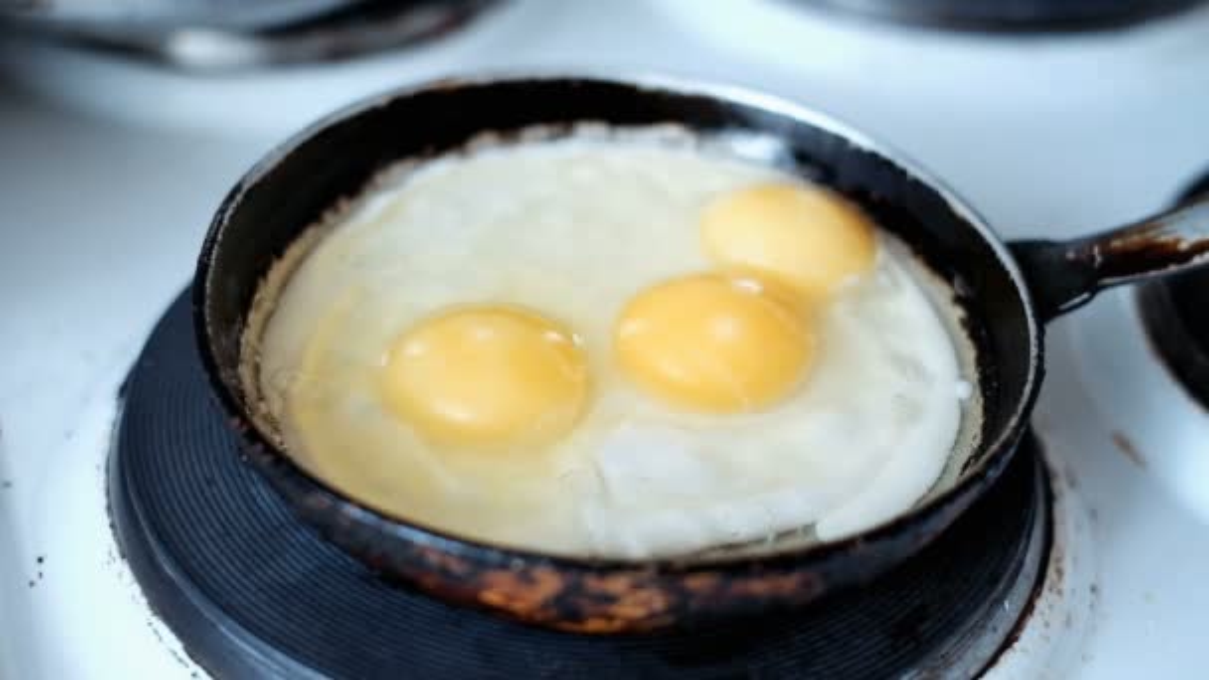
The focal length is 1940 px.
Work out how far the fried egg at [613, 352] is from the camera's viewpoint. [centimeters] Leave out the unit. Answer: 39.6
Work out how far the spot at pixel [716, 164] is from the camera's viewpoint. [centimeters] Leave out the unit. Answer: 44.4
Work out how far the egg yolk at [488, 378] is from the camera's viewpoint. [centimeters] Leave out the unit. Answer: 37.5
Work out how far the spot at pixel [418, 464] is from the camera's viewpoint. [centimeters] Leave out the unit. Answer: 36.8
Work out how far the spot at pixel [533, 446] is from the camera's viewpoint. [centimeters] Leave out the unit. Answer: 37.4
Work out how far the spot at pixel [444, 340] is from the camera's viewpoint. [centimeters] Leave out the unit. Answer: 38.2
